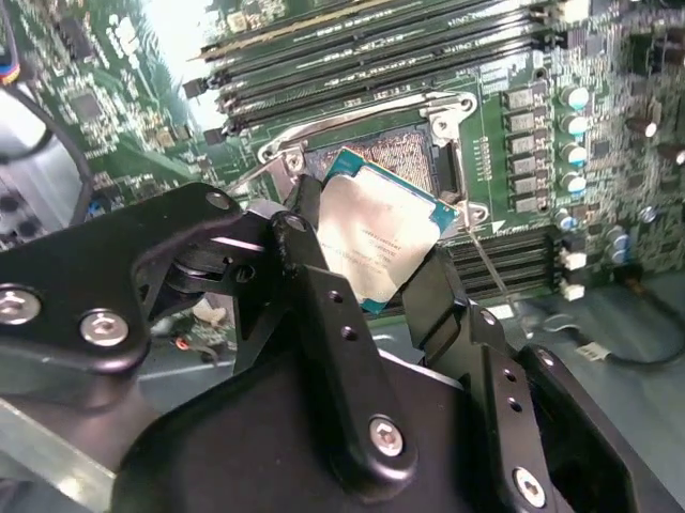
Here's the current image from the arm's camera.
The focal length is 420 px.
nearer item, the spot at [415, 408] vs the cpu at [381, 239]:
spot at [415, 408]
depth to the spot at [89, 245] (cm):
7
camera-nearest of the spot at [610, 361] and the spot at [408, 295]:
spot at [408, 295]
viewer distance to the spot at [168, 17] (cm):
18
range to the spot at [344, 186] (cm):
14
the spot at [667, 152] z-depth (cm):
19
